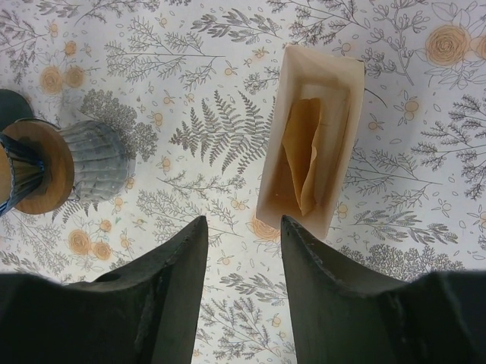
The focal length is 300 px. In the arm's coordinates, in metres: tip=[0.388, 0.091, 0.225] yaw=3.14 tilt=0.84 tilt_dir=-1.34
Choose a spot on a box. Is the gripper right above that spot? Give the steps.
Box: pixel (311, 73)
Where the gripper would land: (276, 199)
Error right in the image ≈ 0.028 m
Error up in the image ≈ 0.119 m
Image right, in the arm's axes = (cos(yaw), sin(yaw)) = (cos(3.14), sin(3.14)) = (-1.000, 0.002)
Image up, in the arm's axes = (-sin(yaw), cos(yaw)) = (-0.002, -1.000)
Move = error right × image right + error up × image up = 0.028 × (-1.000, 0.002) + 0.119 × (-0.002, -1.000) = (-0.028, -0.119) m
Goal = tip + move = (0.388, 0.091) + (-0.028, -0.119) = (0.360, -0.028) m
Distance to move = √((-0.028)² + (-0.119)²) = 0.122 m
Lined up (within 0.02 m)? 0.122 ≥ 0.02, so no
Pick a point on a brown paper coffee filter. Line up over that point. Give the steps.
Brown paper coffee filter: pixel (302, 124)
Where the gripper would land: (276, 199)
Error right in the image ≈ 0.019 m
Error up in the image ≈ 0.069 m
Image right, in the arm's axes = (cos(yaw), sin(yaw)) = (cos(3.14), sin(3.14)) = (-1.000, 0.002)
Image up, in the arm's axes = (-sin(yaw), cos(yaw)) = (-0.002, -1.000)
Move = error right × image right + error up × image up = 0.019 × (-1.000, 0.002) + 0.069 × (-0.002, -1.000) = (-0.019, -0.069) m
Goal = tip + move = (0.388, 0.091) + (-0.019, -0.069) = (0.369, 0.022) m
Distance to move = √((-0.019)² + (-0.069)²) = 0.072 m
Already lined up (within 0.02 m)? 0.072 ≥ 0.02, so no
